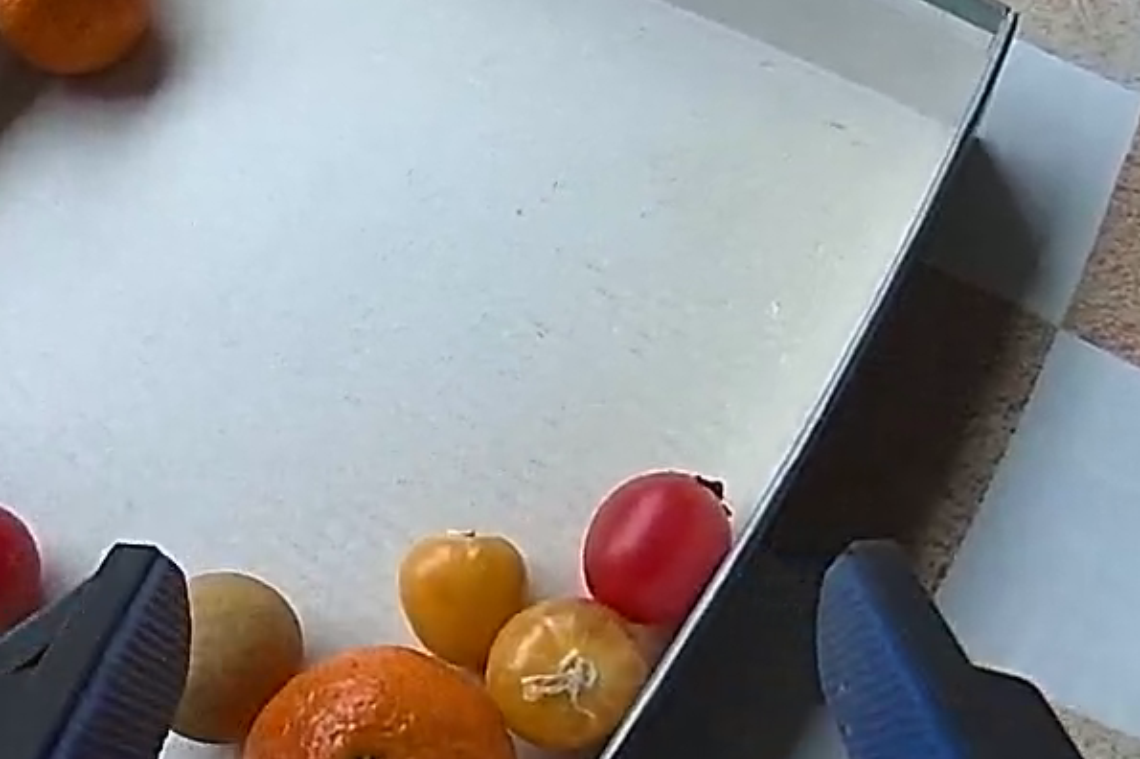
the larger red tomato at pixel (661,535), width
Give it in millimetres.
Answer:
20 millimeters.
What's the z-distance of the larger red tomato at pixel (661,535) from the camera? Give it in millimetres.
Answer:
172 millimeters.
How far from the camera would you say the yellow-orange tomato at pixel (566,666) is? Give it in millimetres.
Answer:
161 millimeters.
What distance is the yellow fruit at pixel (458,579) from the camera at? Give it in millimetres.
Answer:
174 millimeters.
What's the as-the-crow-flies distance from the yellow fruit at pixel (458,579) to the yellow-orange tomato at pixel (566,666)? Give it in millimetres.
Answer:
23 millimeters.
